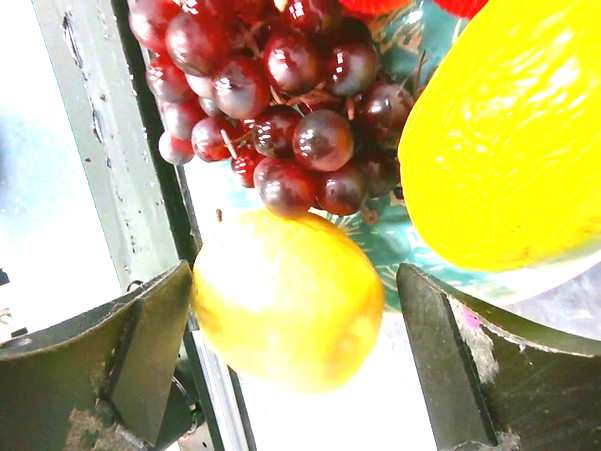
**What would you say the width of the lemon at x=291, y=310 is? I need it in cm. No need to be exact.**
8 centimetres

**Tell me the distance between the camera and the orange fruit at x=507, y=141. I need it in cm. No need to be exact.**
8 centimetres

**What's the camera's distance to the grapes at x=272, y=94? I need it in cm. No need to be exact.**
13 centimetres

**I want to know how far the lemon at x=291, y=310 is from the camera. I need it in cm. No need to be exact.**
12 centimetres

